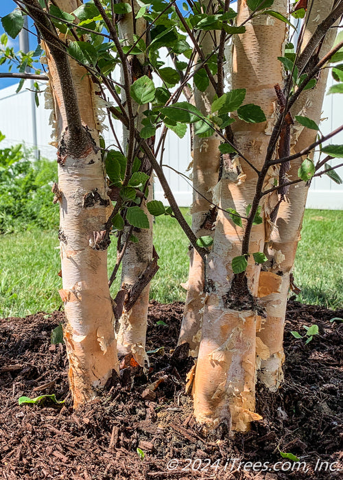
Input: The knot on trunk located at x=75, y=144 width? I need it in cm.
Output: Around 5.8 cm.
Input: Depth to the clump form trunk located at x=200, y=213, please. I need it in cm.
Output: Around 126.4 cm.
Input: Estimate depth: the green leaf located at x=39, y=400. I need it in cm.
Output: Around 110.1 cm.
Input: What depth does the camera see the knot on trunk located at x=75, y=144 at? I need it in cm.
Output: Around 99.1 cm.
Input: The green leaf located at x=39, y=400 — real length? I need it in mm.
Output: Around 75 mm.
